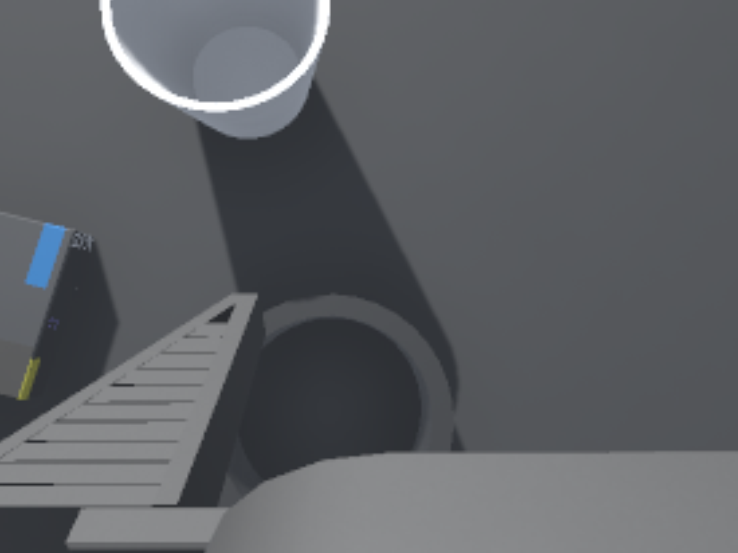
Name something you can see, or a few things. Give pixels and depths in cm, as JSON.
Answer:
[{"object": "cup", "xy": [218, 14], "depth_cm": 34.7}]

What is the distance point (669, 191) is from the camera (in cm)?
36.5

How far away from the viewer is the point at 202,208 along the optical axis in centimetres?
36.0

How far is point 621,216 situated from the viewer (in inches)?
14.32

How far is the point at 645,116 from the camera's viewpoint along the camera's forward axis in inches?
14.44

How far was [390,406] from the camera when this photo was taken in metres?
0.357

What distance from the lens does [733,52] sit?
14.55 inches

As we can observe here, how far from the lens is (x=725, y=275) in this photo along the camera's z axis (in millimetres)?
363
